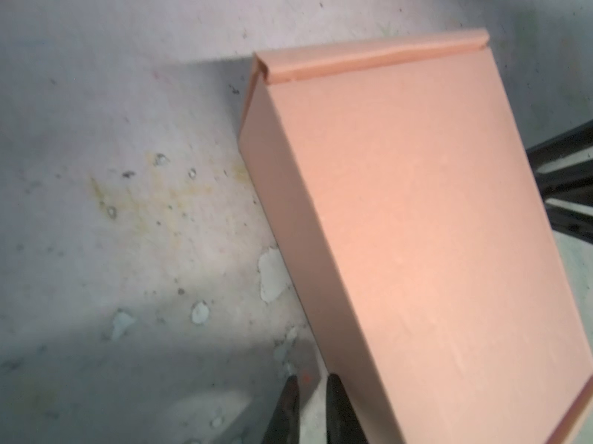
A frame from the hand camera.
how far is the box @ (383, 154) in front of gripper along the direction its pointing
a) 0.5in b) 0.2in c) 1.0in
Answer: c)
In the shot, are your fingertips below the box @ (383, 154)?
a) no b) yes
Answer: b)
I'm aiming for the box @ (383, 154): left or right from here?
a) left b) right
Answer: b)
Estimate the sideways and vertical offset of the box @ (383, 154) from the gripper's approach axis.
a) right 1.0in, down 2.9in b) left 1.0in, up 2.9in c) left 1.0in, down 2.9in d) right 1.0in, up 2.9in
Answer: d)
